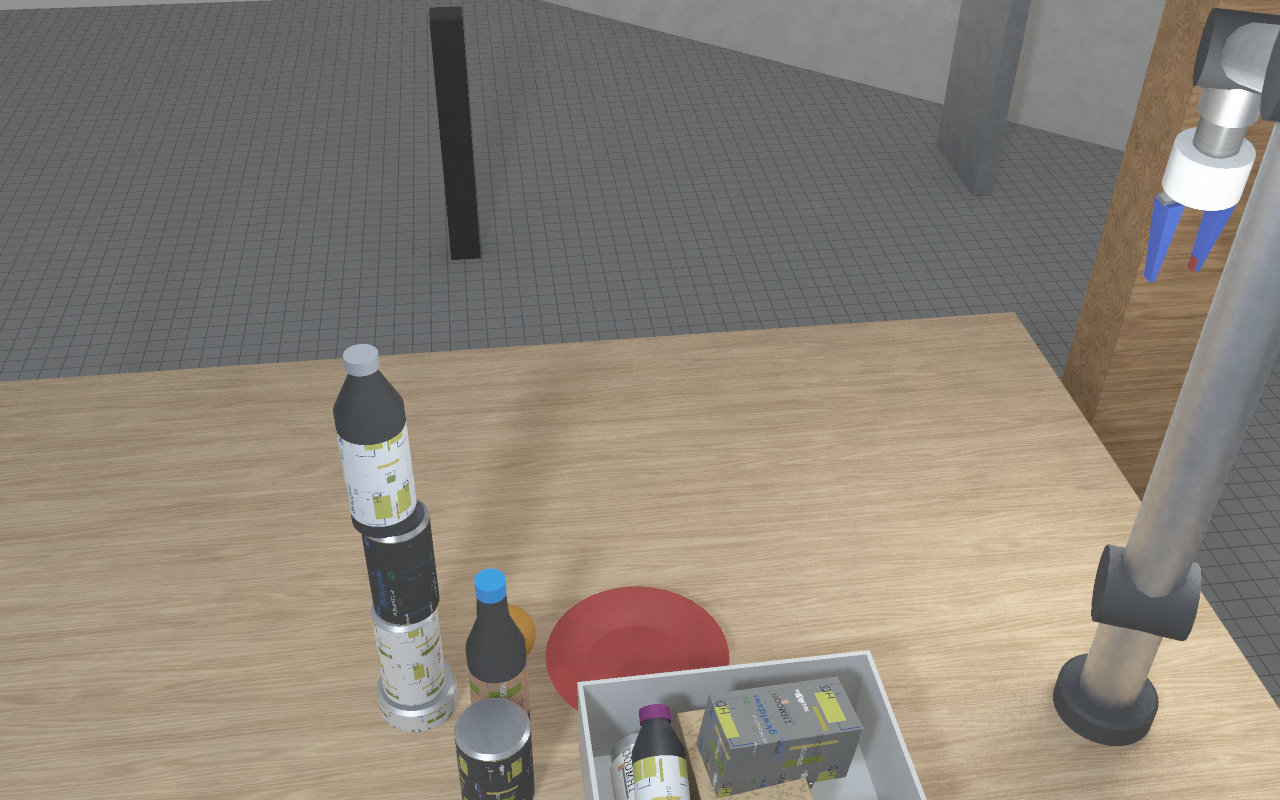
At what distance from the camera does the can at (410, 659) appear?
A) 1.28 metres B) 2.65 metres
A)
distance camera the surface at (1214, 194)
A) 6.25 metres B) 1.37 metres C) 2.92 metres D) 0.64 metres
B)
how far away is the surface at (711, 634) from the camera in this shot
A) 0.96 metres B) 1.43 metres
B)
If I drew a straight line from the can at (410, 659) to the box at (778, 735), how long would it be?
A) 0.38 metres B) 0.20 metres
A)
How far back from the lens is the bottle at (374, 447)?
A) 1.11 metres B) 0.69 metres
A)
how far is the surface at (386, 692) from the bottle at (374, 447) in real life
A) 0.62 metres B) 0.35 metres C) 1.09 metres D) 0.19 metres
B)
